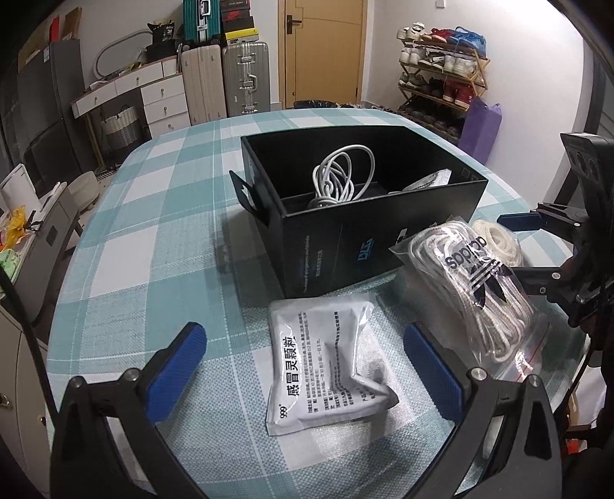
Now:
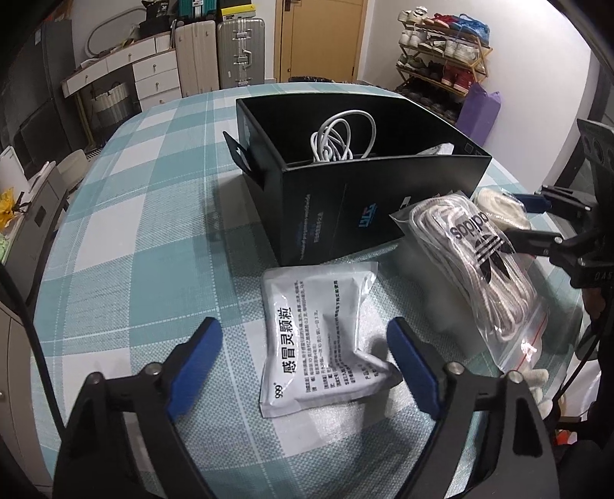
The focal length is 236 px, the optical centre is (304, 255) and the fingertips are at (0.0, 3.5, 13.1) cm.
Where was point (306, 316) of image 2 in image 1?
[309, 344]
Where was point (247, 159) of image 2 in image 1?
[252, 196]
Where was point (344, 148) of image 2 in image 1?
[346, 179]
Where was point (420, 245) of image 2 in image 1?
[419, 273]
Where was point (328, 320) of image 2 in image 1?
[329, 348]
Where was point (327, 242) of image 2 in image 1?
[328, 275]
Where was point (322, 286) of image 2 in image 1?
[324, 317]
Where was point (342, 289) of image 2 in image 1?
[342, 319]
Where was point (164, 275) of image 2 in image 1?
[178, 305]
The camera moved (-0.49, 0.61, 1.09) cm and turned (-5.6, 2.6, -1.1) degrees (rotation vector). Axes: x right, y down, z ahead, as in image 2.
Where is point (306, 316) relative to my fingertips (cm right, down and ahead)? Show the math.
Match in image 1: (309, 344)
Lens distortion: small
Corrected for the turn = (309, 344) rotated by (5.6, -2.6, 1.1) degrees = (297, 319)
Parallax in x = 297 - 306 = -9 px, too small to triangulate
Estimated depth ≈ 12.1 cm
Right of the camera = (x - centre x) · depth / focal length = (306 - 304) · 12.1 / 236 = 0.1 cm
Down from the camera = (y - centre y) · depth / focal length = (316 - 255) · 12.1 / 236 = 3.1 cm
Offset = (right, down, depth) - fingertips = (0.1, 3.1, 12.1) - (0.0, 3.5, 13.1) = (0.1, -0.4, -1.0) cm
Is that point where the fingertips would close? yes
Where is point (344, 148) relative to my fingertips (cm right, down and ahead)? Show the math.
Match in image 1: (346, 179)
Lens distortion: small
Corrected for the turn = (346, 179) rotated by (5.6, -2.6, 1.1) degrees = (338, 154)
Parallax in x = 338 - 344 = -6 px, too small to triangulate
Estimated depth ≈ 20.4 cm
Right of the camera ≈ 3.7 cm
Down from the camera ≈ -10.1 cm
Offset = (right, down, depth) - fingertips = (3.7, -10.1, 20.4) - (0.0, 3.5, 13.1) = (3.7, -13.6, 7.3) cm
Is that point where the fingertips would close? no
